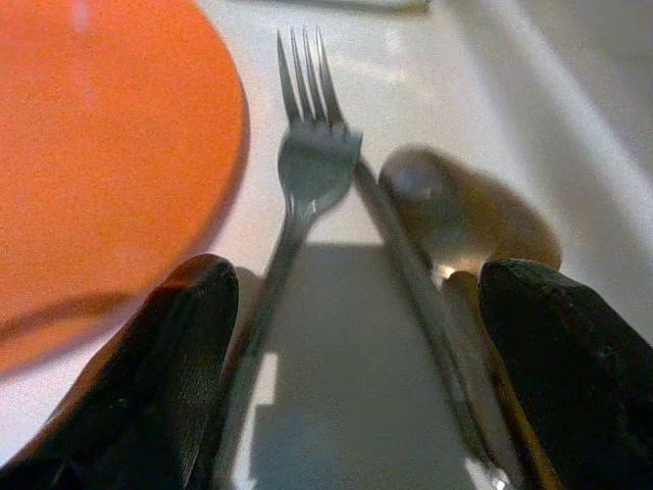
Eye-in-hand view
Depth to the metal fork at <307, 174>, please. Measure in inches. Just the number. 5.6
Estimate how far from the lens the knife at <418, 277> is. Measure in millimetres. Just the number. 122
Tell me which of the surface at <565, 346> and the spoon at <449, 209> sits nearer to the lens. surface at <565, 346>
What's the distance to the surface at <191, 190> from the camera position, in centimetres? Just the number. 12.3
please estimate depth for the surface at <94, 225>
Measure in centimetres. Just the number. 11.4
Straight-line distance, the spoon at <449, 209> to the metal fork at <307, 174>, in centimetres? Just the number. 4.9
